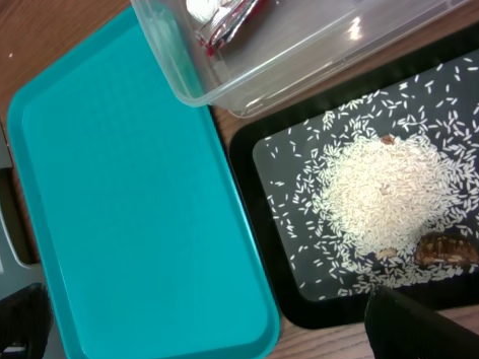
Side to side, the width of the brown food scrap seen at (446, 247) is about two centimetres.
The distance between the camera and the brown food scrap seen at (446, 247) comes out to twenty-six centimetres.
